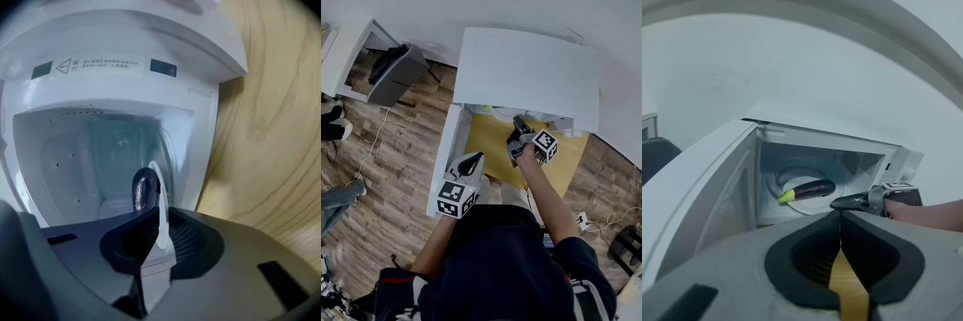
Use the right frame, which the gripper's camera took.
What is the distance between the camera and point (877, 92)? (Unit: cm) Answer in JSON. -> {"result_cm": 48.3}
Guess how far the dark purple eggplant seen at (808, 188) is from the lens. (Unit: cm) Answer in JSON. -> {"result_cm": 35.8}
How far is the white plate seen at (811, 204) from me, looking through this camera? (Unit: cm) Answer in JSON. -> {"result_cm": 34.8}
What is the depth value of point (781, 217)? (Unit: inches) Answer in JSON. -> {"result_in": 12.2}
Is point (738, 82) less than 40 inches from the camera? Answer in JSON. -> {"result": true}
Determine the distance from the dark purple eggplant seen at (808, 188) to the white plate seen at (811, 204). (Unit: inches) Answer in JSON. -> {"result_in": 1.8}
